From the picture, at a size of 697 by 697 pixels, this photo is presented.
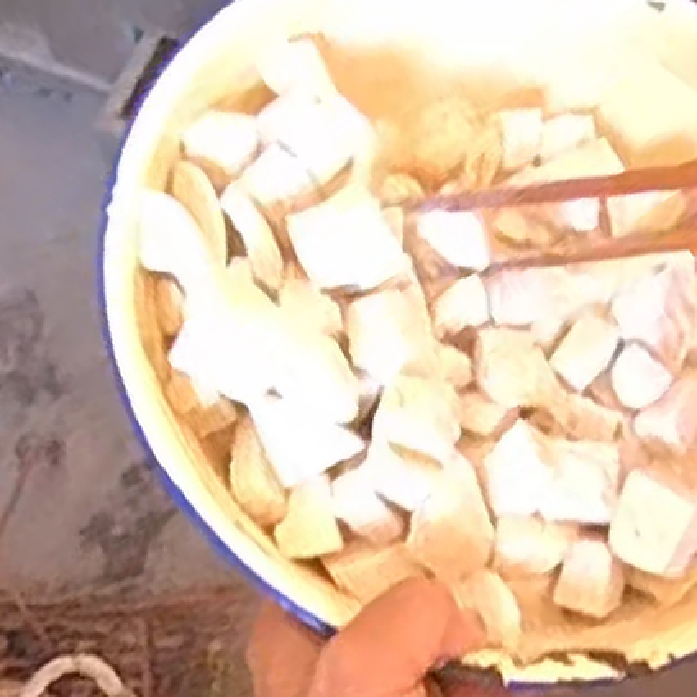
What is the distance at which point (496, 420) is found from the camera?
1.277 feet

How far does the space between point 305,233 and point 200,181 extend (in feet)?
0.134

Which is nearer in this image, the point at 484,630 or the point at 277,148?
the point at 484,630

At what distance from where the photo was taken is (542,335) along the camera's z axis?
408 mm

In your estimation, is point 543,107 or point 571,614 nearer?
point 571,614

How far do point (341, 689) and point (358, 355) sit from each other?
10.8 cm

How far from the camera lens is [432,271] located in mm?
414

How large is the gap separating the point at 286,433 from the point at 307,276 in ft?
0.164

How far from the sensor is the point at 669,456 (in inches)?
15.29

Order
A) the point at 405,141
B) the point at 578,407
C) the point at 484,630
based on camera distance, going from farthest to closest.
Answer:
the point at 405,141 → the point at 578,407 → the point at 484,630

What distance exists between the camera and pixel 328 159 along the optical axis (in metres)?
0.406

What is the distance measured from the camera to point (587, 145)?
1.488ft

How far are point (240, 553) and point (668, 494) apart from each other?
0.436 ft

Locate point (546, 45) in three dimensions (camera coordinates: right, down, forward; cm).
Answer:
(7.4, -11.3, 45.4)

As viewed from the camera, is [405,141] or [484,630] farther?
[405,141]

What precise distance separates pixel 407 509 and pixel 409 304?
2.64 inches

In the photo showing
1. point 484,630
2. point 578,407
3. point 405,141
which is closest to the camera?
point 484,630

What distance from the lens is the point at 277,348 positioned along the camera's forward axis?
0.372 meters

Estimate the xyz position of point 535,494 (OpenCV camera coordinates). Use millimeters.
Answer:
(59, 46, 378)

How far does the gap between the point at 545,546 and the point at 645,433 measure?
53 millimetres

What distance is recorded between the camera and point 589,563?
1.237ft

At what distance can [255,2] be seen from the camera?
16.53 inches

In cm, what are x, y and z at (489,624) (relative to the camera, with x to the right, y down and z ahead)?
(4.3, 8.4, 36.5)
